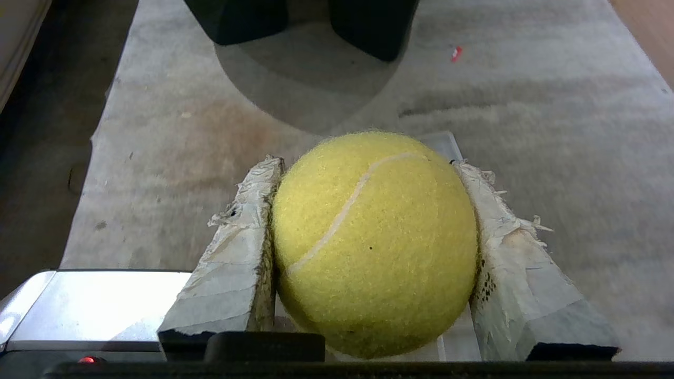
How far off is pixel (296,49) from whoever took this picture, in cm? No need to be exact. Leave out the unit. 102
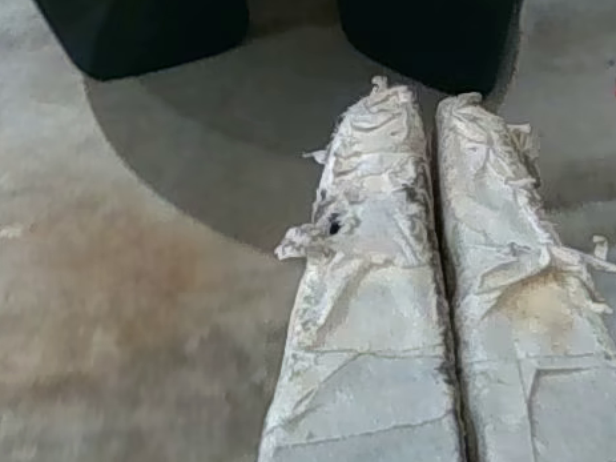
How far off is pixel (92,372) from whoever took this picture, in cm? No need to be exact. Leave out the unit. 88
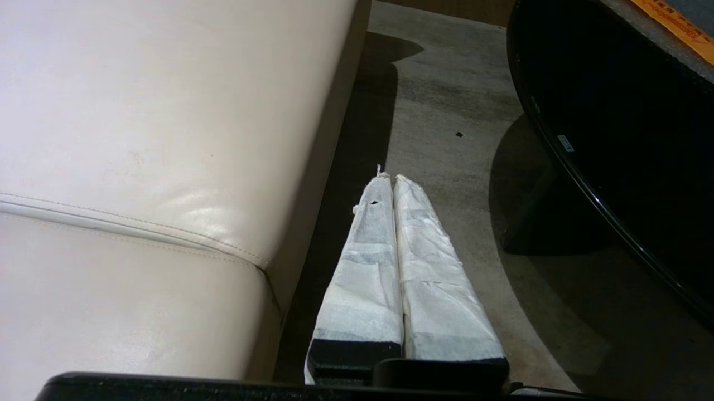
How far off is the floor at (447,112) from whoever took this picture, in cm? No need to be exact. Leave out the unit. 106
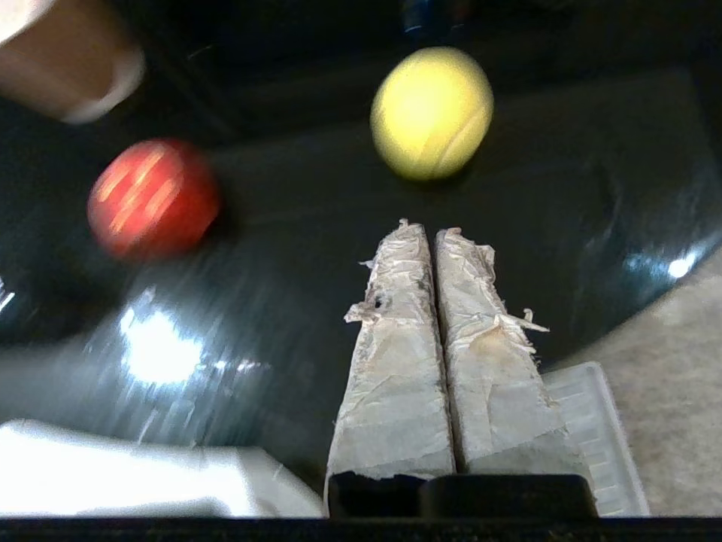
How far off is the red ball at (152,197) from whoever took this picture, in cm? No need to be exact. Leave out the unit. 29
